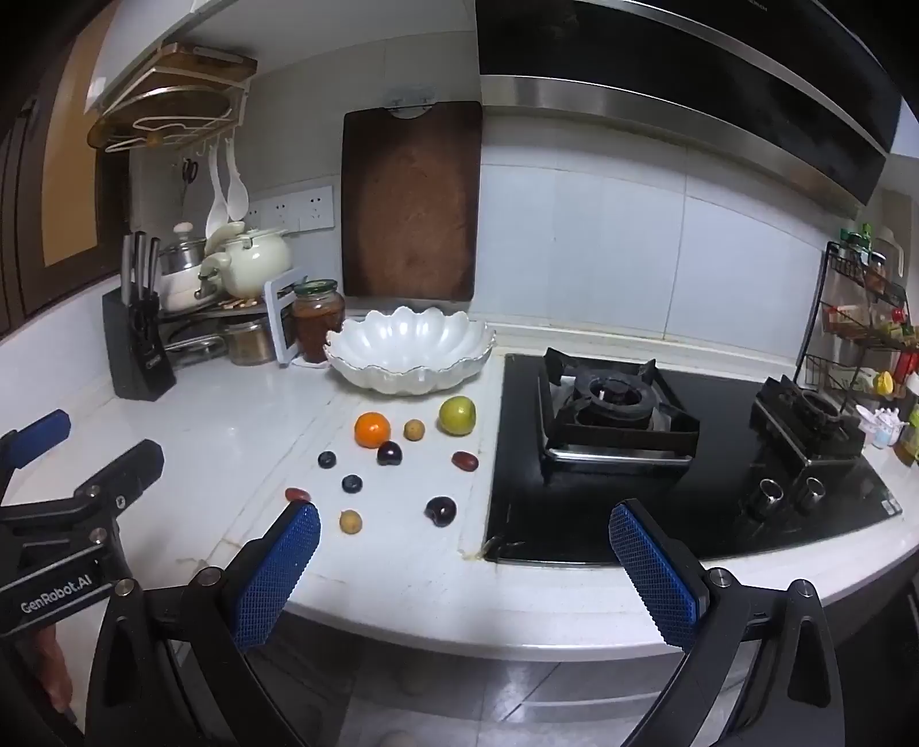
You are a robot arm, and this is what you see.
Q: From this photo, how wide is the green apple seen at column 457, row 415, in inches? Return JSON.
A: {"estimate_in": 1.9}
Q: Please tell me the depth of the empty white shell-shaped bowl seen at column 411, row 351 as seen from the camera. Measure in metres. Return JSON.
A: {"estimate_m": 0.664}
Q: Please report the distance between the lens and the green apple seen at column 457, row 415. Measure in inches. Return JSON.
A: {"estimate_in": 17.0}
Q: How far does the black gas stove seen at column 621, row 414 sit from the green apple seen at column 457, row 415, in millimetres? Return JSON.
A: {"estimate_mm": 208}
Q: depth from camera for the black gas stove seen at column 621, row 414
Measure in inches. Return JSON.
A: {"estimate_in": 16.5}
